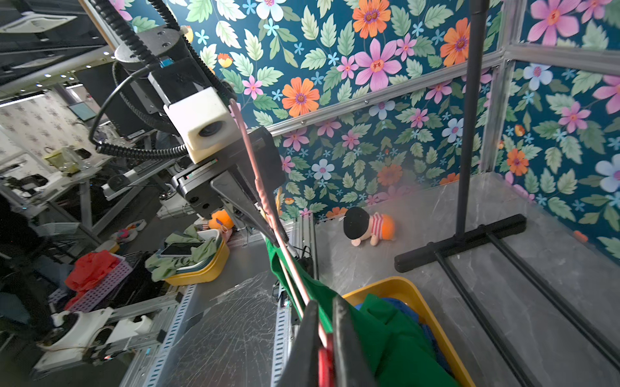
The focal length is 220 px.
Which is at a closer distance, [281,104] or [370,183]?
[281,104]

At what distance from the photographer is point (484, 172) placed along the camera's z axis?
865 mm

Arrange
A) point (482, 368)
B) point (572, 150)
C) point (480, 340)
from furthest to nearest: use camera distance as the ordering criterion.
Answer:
1. point (572, 150)
2. point (480, 340)
3. point (482, 368)

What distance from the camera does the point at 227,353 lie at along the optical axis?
60.6 cm

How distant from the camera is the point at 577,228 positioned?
59.1 centimetres

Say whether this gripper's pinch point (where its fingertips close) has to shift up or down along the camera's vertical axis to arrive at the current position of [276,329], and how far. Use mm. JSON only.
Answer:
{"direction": "down", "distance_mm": 324}

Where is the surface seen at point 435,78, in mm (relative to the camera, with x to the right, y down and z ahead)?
(358, -321, 678)

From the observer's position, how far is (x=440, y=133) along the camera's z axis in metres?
0.81

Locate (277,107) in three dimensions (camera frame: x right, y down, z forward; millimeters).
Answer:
(-139, -246, 704)

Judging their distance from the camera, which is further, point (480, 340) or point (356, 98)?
point (356, 98)

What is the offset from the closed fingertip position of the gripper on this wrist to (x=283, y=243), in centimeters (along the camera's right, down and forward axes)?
(-3.3, -0.6, 9.4)

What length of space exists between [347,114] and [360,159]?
0.18 metres

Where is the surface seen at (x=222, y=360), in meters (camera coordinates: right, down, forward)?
(-0.271, 0.442, 0.596)

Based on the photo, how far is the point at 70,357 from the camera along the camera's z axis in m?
0.70

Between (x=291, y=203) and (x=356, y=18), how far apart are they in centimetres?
63.1

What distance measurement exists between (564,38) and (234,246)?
1176 mm

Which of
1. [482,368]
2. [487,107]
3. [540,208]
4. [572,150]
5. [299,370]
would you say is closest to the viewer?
[299,370]

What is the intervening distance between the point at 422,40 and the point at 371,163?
393 millimetres

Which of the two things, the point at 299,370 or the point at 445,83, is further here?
the point at 445,83

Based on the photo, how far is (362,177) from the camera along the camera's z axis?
2.924 feet

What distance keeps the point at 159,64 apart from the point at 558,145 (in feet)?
2.86

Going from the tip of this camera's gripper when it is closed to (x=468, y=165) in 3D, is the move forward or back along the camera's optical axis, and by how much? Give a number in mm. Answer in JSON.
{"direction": "forward", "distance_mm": 378}

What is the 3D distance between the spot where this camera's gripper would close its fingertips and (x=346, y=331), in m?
0.02

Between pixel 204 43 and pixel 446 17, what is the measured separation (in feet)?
2.22

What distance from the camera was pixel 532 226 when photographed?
2.108 ft

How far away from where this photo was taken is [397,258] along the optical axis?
2.111 feet

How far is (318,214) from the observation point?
3.183 feet
